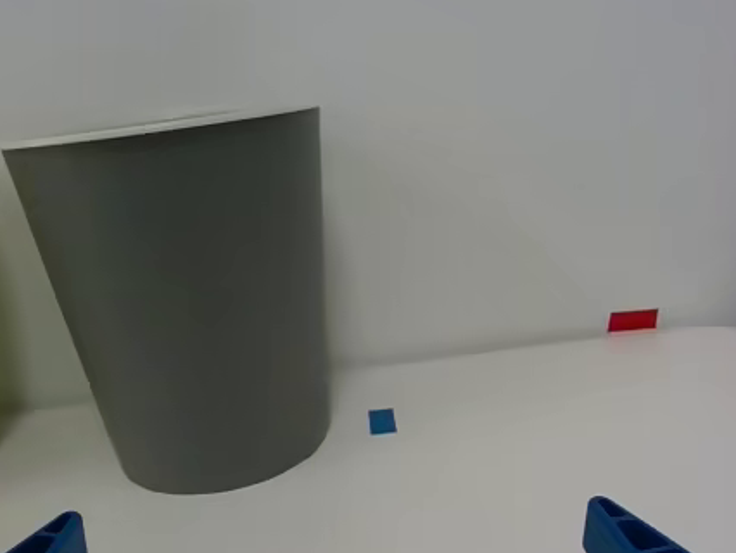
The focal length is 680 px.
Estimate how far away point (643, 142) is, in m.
0.546
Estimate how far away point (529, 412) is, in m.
0.488
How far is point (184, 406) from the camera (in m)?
0.407
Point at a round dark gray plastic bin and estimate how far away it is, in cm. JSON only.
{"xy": [192, 294], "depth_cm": 37.8}
